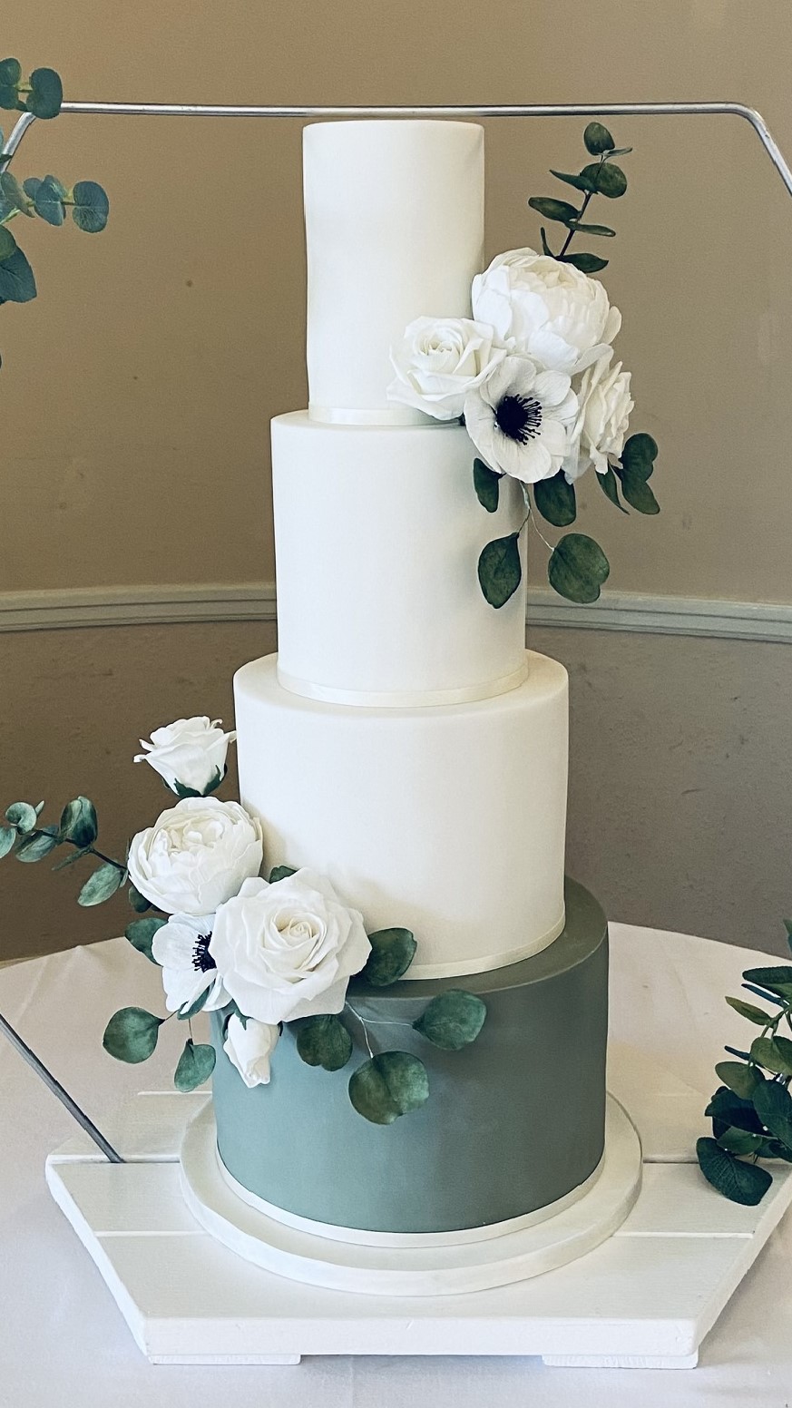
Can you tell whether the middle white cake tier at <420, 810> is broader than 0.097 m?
Yes.
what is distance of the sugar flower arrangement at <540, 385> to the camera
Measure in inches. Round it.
50 in.
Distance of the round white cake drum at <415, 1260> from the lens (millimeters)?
1320 mm.
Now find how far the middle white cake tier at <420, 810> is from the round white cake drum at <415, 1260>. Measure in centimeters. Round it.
28 cm.
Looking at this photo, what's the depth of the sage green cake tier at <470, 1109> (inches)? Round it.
52 in.
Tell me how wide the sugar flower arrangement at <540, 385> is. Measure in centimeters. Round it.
14 cm.
